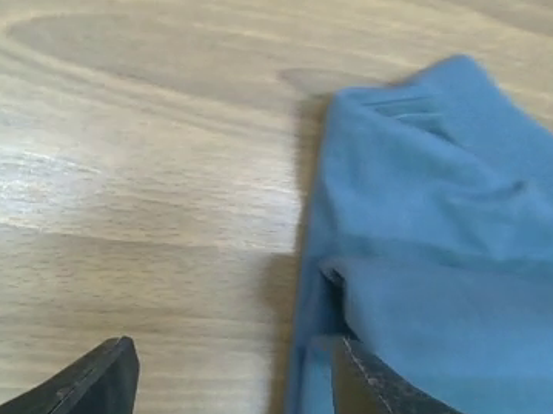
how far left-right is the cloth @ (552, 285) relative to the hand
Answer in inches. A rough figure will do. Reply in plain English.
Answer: Best guess: 5 inches to the right.
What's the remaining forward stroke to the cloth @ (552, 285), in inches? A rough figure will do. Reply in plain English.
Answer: 3 inches forward.
